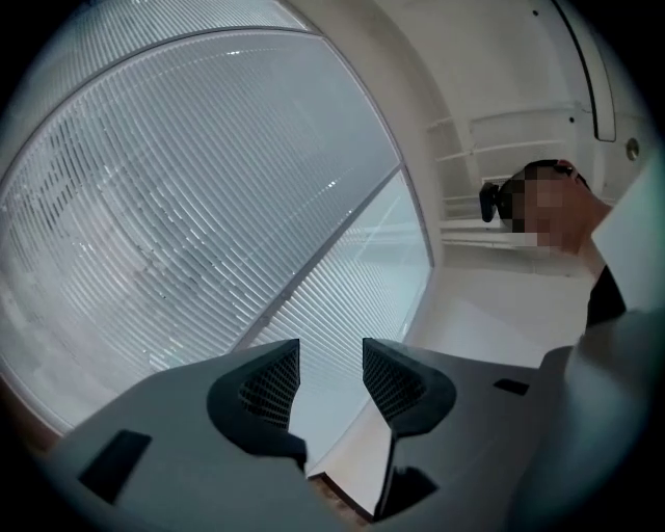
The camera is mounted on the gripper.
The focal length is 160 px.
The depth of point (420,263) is 110.5 cm.
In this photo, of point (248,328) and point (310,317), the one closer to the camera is point (248,328).
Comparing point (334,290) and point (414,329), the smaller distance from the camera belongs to point (334,290).
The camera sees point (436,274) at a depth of 136.8 cm.
